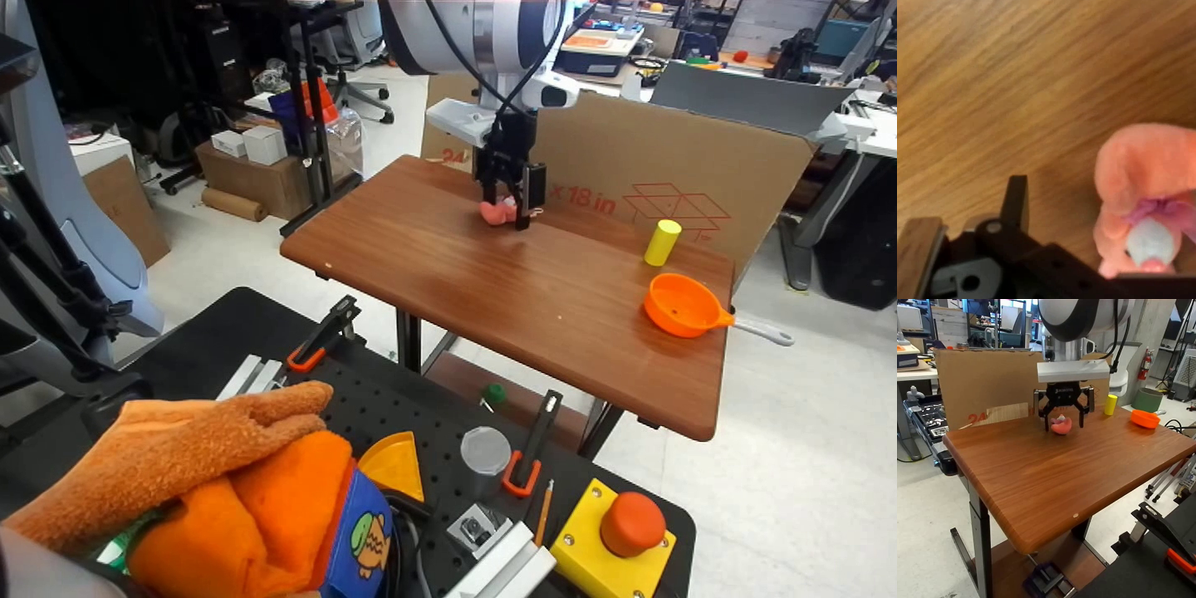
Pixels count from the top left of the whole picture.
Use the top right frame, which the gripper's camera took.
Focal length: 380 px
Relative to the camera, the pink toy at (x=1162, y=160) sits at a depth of 6 in.
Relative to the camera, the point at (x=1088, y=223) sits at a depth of 7 in.
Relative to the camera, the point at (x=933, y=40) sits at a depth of 7 in.
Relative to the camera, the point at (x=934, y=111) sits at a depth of 7 in.
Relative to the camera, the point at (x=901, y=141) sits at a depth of 8 in.
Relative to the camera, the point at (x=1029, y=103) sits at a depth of 7 in.
